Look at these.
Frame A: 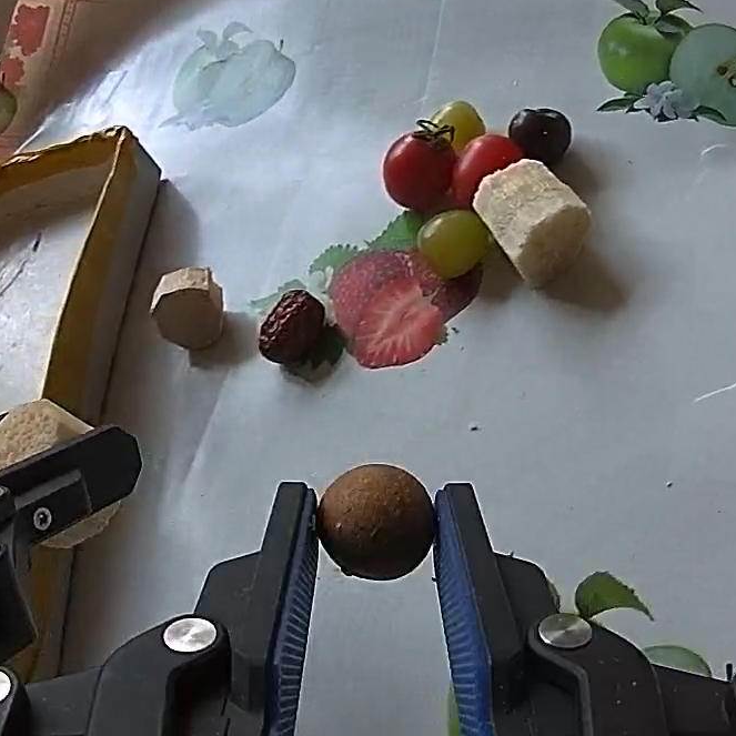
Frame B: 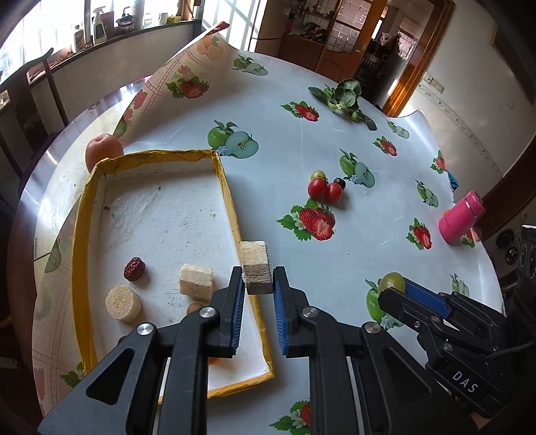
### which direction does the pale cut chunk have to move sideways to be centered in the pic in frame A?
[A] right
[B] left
B

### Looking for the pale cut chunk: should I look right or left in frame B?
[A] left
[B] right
A

